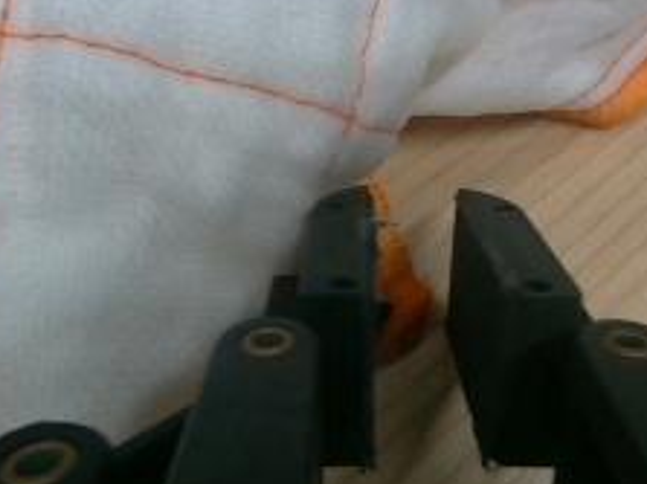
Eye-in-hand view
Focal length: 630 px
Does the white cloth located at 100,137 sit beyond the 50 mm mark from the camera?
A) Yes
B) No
A
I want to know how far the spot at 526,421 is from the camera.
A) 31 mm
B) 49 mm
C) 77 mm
C
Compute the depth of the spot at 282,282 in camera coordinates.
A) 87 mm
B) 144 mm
A
